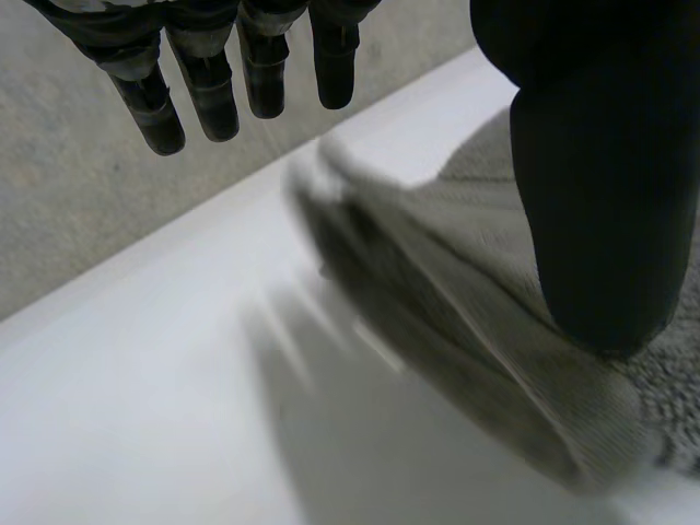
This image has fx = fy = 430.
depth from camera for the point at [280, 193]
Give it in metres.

That's 0.538 metres.

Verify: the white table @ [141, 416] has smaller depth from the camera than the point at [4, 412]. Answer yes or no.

Yes

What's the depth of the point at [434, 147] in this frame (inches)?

Roughly 19.4 inches.

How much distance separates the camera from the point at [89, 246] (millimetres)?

604 millimetres.

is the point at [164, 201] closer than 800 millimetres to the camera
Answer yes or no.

Yes

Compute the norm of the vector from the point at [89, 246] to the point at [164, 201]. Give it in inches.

approx 4.8 inches

